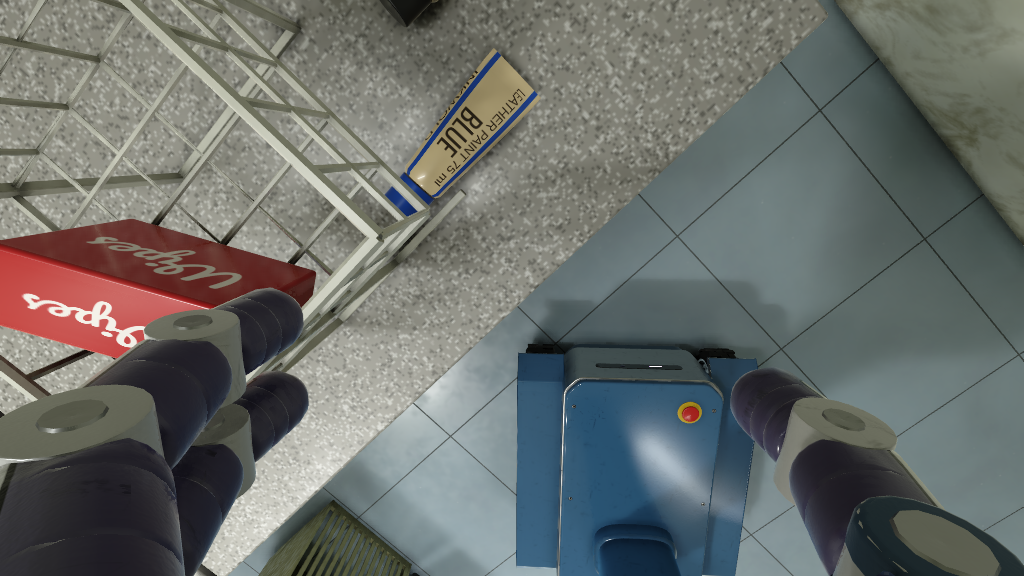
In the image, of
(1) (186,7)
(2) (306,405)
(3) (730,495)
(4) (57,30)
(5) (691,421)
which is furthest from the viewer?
(3) (730,495)

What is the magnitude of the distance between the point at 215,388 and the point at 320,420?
369 millimetres

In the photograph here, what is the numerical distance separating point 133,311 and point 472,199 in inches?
8.84

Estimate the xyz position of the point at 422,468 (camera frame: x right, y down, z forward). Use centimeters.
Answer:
(-25.1, 50.7, 137.2)

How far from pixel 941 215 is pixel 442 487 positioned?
4.620 ft

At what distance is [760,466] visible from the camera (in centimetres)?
130.8

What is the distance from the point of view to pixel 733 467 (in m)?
1.088

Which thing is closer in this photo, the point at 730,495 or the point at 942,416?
the point at 730,495

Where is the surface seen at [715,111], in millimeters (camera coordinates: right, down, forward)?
(141, -123, 340)

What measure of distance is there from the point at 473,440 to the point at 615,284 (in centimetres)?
57.5

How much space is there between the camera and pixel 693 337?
1222mm

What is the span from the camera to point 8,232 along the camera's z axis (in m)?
0.395

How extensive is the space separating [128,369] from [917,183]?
142.5 centimetres

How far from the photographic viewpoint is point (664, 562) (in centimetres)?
97.3

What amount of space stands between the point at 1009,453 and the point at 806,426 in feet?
5.667

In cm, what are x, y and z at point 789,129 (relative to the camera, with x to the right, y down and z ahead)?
(61.3, -35.0, 107.9)

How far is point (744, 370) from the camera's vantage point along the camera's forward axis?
1.057 m

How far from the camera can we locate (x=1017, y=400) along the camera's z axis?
1216 millimetres

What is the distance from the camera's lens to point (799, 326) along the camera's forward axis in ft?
3.930

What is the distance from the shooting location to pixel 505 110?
1.106 feet

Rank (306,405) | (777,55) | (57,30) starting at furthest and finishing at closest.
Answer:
(57,30), (777,55), (306,405)

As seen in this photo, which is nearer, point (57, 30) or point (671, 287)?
point (57, 30)

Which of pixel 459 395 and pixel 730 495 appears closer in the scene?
pixel 730 495
